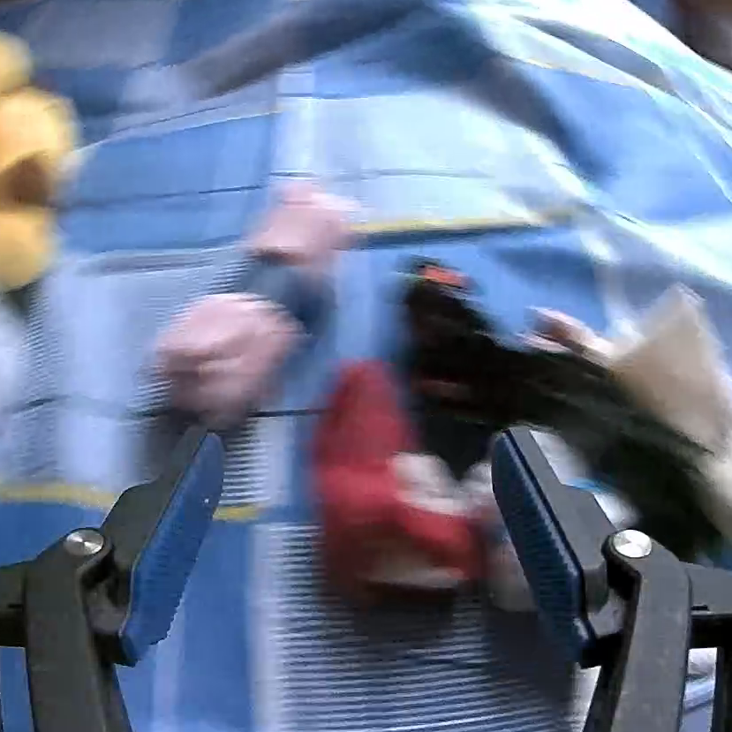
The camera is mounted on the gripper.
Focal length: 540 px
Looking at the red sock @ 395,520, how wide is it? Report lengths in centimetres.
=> 4.9 cm
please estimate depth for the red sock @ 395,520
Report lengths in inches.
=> 6.4 in
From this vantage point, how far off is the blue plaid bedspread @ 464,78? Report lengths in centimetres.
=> 39.5 cm
